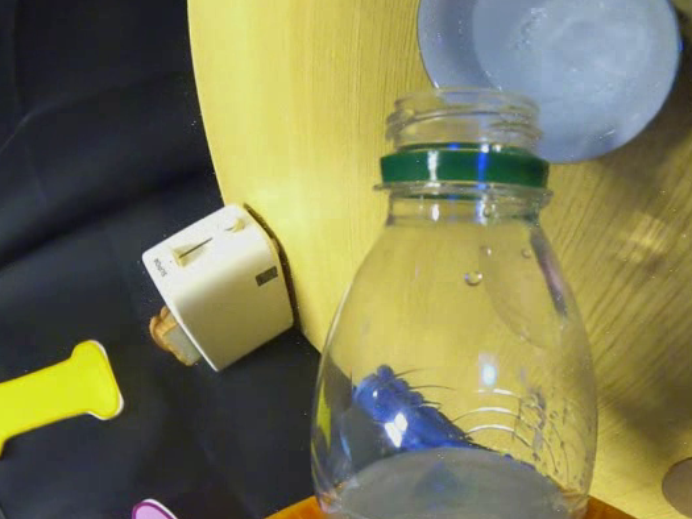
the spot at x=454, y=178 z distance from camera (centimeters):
7.3
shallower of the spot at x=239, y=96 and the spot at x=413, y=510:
spot at x=413, y=510
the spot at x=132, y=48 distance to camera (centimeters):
63.9
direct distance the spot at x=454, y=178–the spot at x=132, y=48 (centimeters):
85.2
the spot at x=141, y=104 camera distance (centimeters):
67.8
